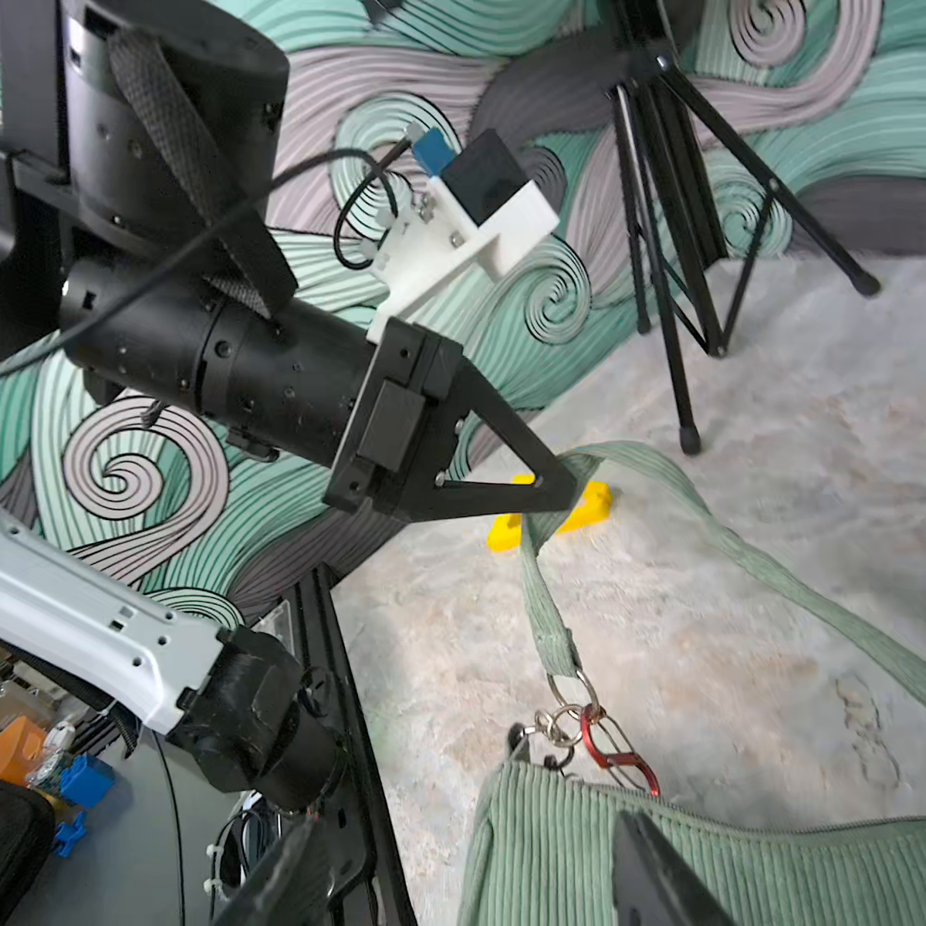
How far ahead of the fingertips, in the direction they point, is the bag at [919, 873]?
Close to 2in.
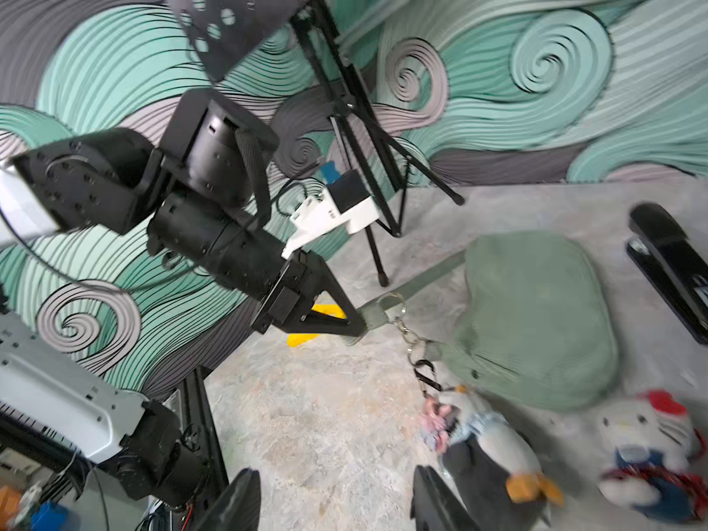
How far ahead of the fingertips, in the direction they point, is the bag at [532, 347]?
Close to 8in.
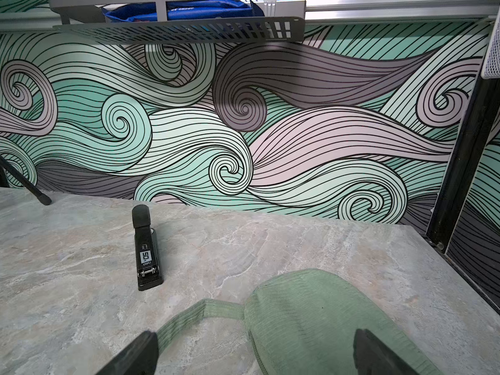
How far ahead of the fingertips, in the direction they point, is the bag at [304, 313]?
Close to 4in.
